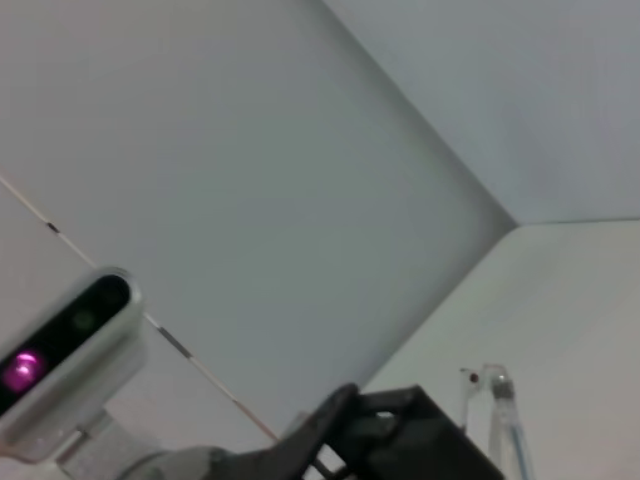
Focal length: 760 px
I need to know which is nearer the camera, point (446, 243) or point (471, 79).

Point (471, 79) is closer to the camera.

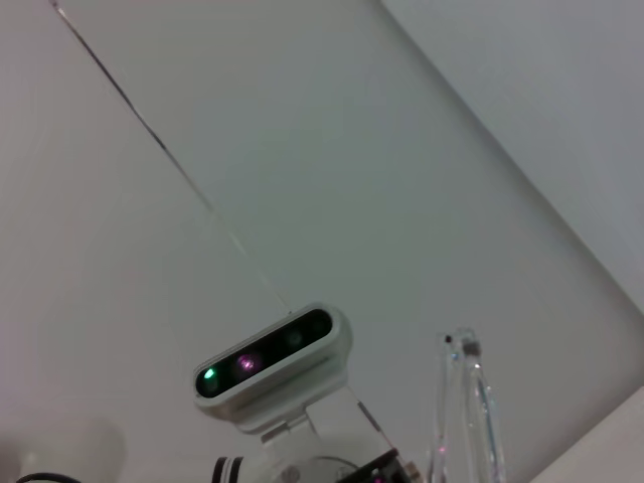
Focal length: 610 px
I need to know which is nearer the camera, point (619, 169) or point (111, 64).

Point (619, 169) is closer to the camera.

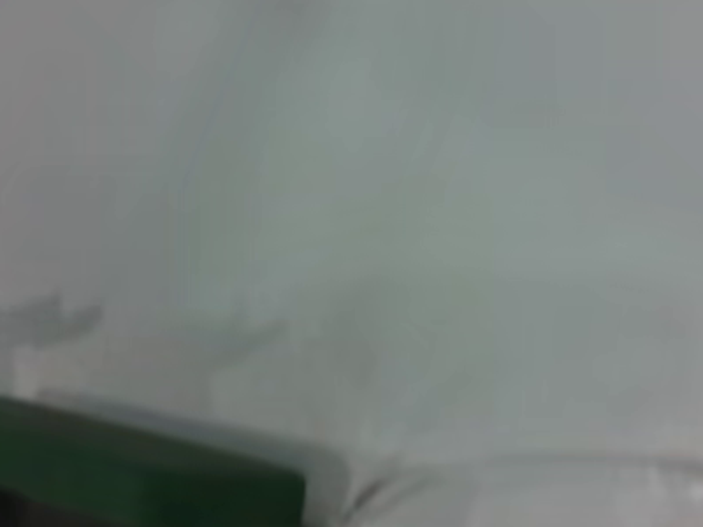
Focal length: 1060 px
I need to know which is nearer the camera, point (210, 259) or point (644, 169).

Point (644, 169) is closer to the camera.

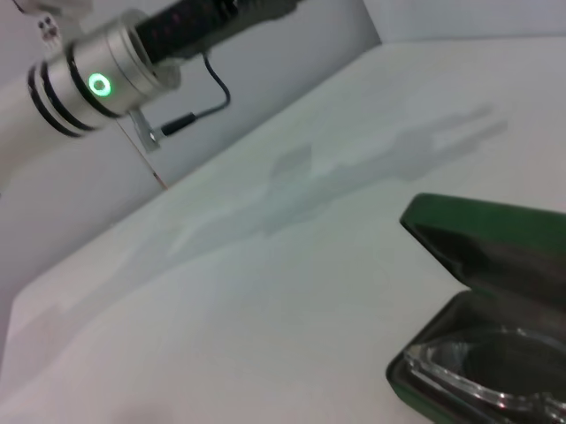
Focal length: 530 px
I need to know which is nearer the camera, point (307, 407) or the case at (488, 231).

The case at (488, 231) is closer to the camera.

